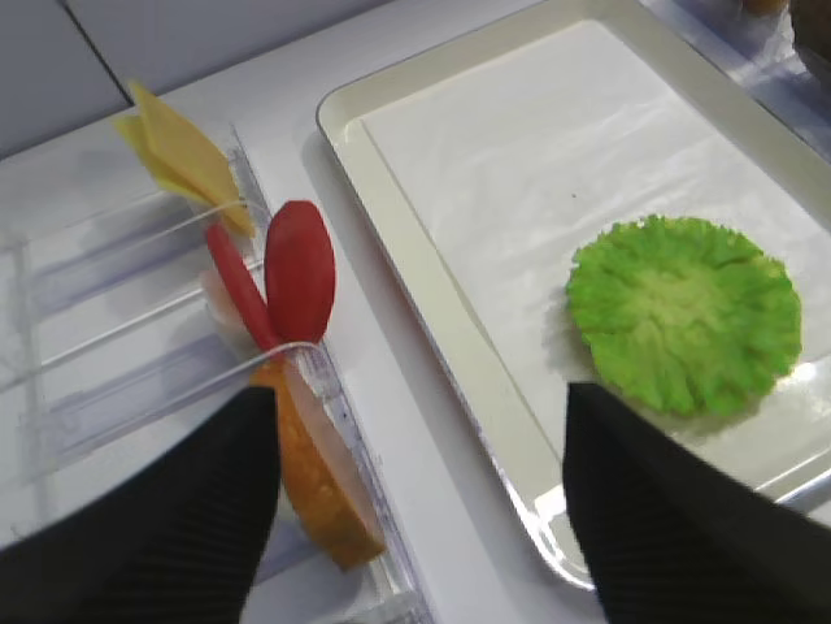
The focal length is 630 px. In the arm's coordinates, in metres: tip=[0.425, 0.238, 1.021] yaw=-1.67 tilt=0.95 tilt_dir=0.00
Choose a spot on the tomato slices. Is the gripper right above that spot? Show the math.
Tomato slices: at (288, 281)
Going straight down, the gripper lands at: (479, 584)
Offset right in the picture ≈ -0.094 m
Offset up in the picture ≈ 0.147 m
Picture right, in the arm's axes = (cos(yaw), sin(yaw)) = (cos(-1.67), sin(-1.67)) = (-0.099, -0.995)
Picture up, in the arm's axes = (-sin(yaw), cos(yaw)) = (0.995, -0.099)
Move = offset right × picture right + offset up × picture up = -0.094 × (-0.099, -0.995) + 0.147 × (0.995, -0.099) = (0.156, 0.079) m
Goal = tip + move = (0.425, 0.238) + (0.156, 0.079) = (0.581, 0.317) m
Distance to move = √(0.156² + 0.079²) = 0.175 m
Lined up (within 0.02 m)? 0.175 ≥ 0.02, so no
